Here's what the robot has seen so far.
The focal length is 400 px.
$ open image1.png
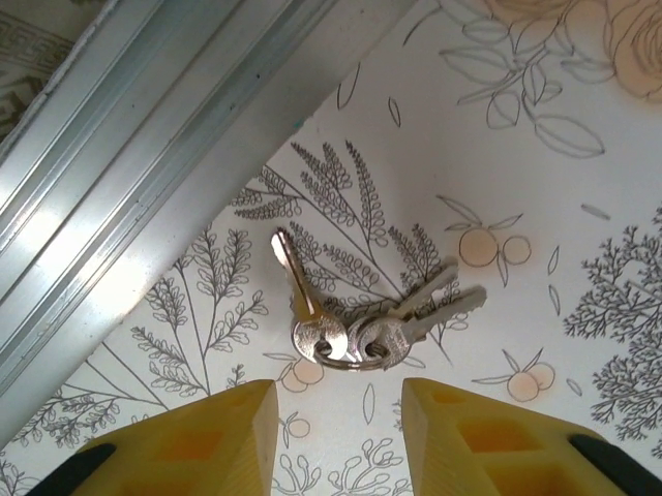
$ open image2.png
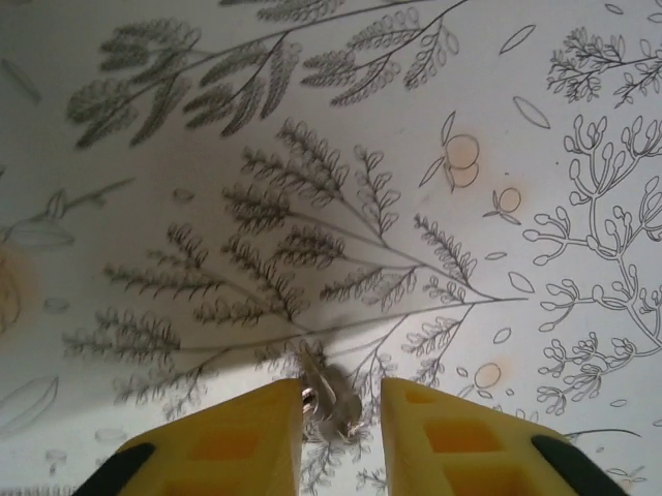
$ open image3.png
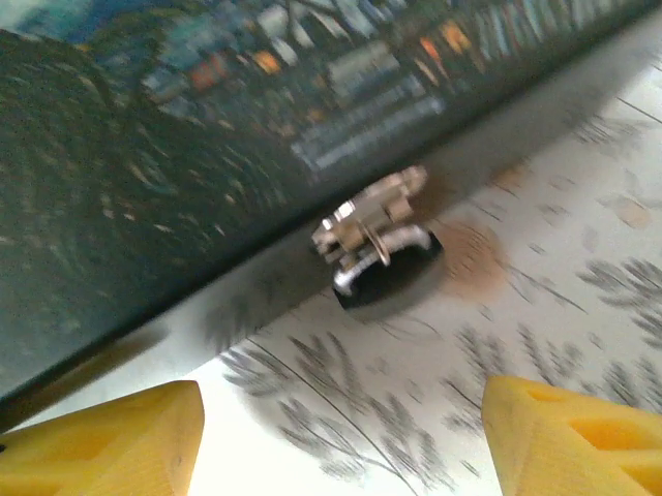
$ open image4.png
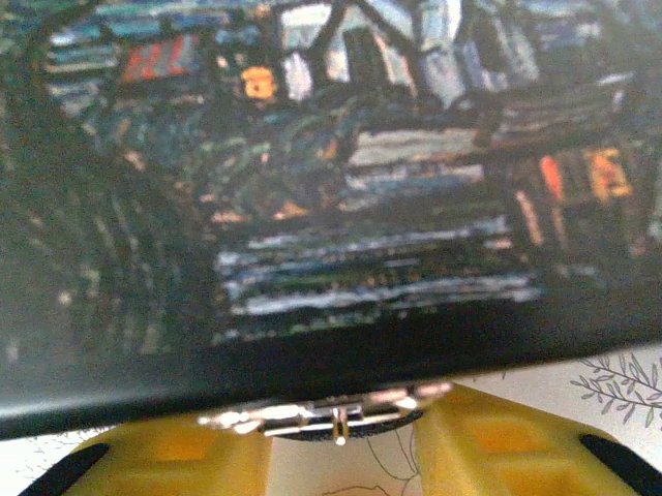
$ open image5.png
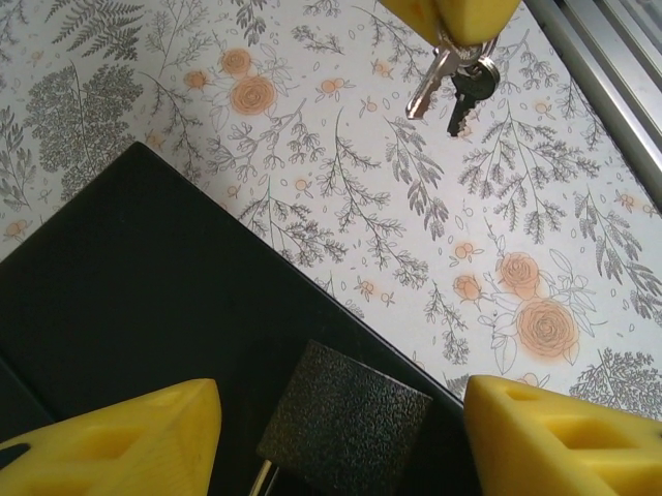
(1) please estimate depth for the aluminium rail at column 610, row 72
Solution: 12.9 inches
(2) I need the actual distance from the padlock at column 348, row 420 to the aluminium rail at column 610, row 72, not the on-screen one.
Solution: 14.7 inches
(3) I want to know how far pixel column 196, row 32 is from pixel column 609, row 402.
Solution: 17.4 inches
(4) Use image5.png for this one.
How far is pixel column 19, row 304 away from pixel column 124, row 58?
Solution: 13.0 inches
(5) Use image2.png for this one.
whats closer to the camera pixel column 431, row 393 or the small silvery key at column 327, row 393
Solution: pixel column 431, row 393
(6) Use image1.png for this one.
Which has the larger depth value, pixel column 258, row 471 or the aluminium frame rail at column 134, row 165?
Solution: the aluminium frame rail at column 134, row 165
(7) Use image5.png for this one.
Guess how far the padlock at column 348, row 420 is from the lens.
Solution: 3.4 inches
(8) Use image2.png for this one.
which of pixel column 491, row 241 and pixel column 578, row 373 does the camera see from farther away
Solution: pixel column 578, row 373
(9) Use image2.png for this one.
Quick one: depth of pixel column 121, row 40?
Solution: 3.1 inches
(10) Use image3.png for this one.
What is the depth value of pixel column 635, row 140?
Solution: 5.9 inches
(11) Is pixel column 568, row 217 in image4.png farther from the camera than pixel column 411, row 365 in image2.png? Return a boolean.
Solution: false
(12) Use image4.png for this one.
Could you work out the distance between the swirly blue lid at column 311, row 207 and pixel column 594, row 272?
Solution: 1.3 inches
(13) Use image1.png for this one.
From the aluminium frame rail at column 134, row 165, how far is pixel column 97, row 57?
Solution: 1.6 inches
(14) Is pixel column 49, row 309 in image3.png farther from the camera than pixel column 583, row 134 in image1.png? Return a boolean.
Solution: false
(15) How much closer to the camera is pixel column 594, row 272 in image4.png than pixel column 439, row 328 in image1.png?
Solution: 2.9 inches
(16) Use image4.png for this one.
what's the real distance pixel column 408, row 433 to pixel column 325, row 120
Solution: 3.6 inches
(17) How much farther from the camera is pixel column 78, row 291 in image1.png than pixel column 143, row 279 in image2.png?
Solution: 1.0 inches
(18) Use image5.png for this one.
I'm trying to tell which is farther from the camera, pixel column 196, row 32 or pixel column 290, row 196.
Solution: pixel column 196, row 32
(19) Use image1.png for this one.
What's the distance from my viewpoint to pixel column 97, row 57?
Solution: 4.8 inches
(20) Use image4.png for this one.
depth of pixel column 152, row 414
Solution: 1.7 inches
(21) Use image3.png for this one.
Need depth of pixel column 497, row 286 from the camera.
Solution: 5.6 inches
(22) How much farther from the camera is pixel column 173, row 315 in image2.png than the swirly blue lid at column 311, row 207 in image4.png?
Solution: 2.0 inches
